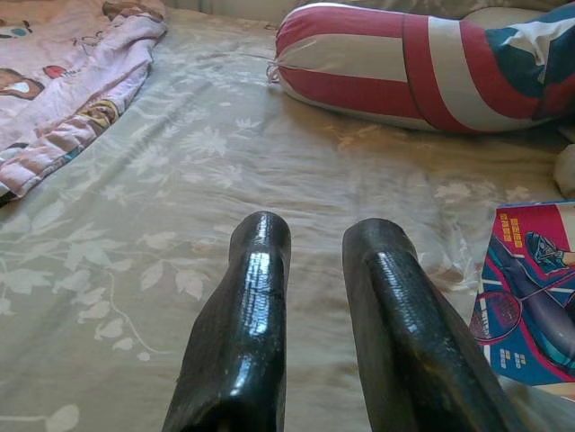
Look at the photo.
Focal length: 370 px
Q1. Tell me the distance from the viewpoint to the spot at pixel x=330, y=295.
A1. 38.6 cm.

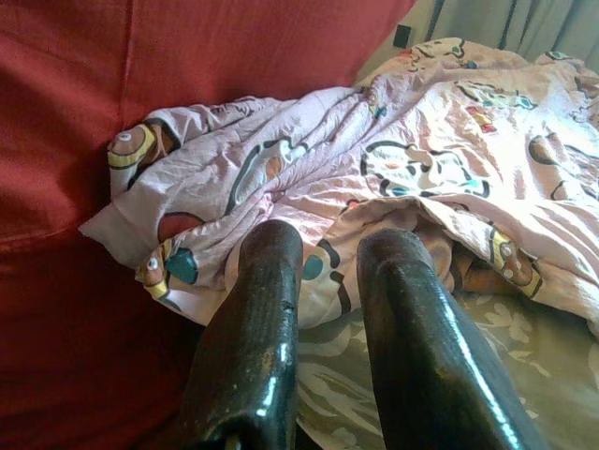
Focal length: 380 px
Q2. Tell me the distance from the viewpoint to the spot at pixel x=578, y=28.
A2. 128.3 cm.

